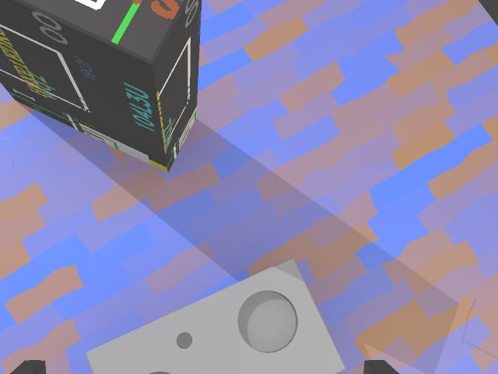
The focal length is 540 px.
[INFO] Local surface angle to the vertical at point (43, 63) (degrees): 0 deg
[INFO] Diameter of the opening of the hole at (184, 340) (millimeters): 6 millimeters
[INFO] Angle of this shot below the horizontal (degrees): 76 deg
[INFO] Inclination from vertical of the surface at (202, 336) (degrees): 90 deg
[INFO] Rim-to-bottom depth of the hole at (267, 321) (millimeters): 4 millimeters
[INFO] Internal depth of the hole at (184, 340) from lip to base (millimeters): 5 millimeters
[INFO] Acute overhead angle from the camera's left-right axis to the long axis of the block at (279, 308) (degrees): 25 deg
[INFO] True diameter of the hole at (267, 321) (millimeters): 23 millimeters
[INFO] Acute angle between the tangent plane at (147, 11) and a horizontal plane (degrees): 0 deg
